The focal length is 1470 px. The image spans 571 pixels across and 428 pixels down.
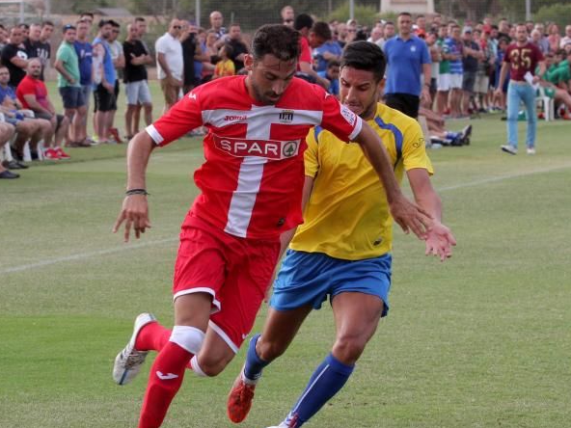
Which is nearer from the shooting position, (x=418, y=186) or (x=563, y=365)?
(x=418, y=186)

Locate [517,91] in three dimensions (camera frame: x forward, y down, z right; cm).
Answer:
(2275, -189, 356)

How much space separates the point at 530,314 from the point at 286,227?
3829mm

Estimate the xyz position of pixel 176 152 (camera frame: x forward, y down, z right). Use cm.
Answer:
(2436, -102, -182)

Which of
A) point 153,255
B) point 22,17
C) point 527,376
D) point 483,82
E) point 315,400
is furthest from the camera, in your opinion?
point 22,17

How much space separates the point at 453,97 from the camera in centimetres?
3273

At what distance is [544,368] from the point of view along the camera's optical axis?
809cm

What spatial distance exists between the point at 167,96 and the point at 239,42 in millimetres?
1670

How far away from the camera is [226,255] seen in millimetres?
6253

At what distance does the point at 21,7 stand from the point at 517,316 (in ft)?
109

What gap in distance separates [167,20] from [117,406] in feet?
144

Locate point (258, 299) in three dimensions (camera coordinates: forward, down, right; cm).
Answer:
(636, 37, -12)

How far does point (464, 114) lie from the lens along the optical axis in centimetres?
3346

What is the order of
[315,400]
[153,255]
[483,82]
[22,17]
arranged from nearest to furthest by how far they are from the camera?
1. [315,400]
2. [153,255]
3. [483,82]
4. [22,17]

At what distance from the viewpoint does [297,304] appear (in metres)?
6.48

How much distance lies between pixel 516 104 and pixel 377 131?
16.2 meters

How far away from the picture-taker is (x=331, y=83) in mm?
23896

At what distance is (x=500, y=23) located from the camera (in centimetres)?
3725

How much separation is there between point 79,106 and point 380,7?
26404mm

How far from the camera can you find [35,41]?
23.1 meters

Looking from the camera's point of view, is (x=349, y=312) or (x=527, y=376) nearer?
(x=349, y=312)

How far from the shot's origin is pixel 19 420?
6798mm

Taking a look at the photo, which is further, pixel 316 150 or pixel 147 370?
pixel 147 370
